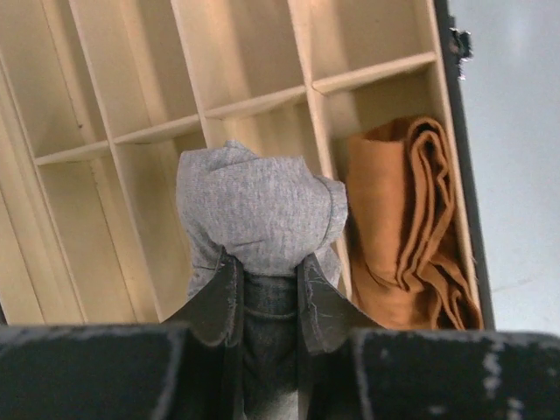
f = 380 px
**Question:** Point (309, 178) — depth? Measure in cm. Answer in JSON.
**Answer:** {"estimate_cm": 12.5}

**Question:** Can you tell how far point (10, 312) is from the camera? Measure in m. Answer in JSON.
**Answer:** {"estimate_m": 0.230}

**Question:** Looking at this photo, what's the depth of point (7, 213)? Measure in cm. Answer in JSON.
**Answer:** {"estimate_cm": 22.6}

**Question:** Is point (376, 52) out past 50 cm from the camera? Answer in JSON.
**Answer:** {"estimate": false}

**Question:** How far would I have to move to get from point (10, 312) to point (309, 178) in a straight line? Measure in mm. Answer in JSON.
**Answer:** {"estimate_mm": 217}

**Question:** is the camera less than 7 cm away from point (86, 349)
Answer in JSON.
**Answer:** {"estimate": true}

